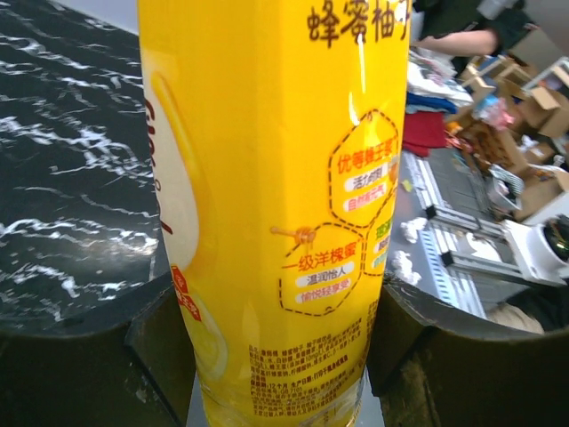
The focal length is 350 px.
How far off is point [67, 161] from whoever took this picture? The depth of point [67, 161] is 41.0 cm.
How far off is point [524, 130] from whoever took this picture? The depth of point [524, 130] is 315.7 cm.
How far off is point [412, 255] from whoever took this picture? The depth of point [412, 255] is 65.2 cm.
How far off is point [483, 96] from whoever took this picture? The depth of point [483, 96] is 300.5 cm.
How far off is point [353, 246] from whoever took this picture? The depth of point [353, 246] is 7.5 cm.
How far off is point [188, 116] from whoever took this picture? The depth of point [188, 116] is 6.2 cm.
